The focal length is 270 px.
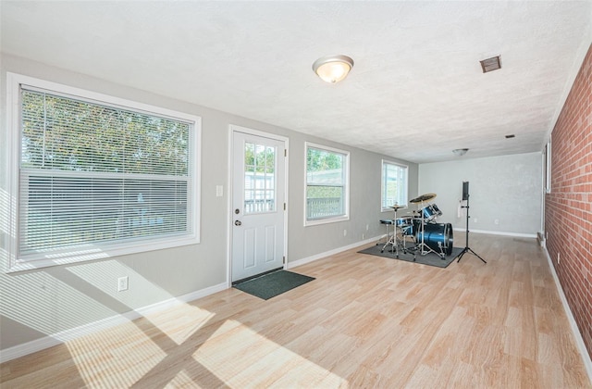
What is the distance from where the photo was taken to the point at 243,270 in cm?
360

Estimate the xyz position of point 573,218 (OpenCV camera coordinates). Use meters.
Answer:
(2.52, 0.21, 2.42)

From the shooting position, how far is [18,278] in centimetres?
204

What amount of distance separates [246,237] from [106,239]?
5.25 ft

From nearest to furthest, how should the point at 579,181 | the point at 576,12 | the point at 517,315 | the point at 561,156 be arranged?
1. the point at 576,12
2. the point at 579,181
3. the point at 517,315
4. the point at 561,156

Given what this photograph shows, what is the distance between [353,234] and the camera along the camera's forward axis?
575 centimetres

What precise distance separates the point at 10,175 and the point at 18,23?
3.50ft

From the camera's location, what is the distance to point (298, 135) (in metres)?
4.38

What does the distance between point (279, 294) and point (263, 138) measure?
2125 millimetres

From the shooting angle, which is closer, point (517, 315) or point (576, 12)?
point (576, 12)

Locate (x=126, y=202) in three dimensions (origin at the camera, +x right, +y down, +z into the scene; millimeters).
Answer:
(-1669, 77, 2613)

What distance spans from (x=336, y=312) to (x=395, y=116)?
8.34 feet

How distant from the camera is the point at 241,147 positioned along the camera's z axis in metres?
3.55

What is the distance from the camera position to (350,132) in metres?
4.46

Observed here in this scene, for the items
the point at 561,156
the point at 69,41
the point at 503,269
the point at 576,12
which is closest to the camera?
the point at 576,12

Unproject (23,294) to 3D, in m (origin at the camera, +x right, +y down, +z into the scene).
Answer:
(-2.10, 0.77, 2.05)

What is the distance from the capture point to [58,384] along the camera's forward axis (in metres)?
1.74

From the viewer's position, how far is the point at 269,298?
3.07 m

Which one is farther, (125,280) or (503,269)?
(503,269)

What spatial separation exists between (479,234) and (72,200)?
886 cm

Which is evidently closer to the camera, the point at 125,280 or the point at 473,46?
the point at 473,46

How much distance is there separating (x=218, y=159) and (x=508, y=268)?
4.76 meters

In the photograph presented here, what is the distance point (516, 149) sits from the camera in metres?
6.17
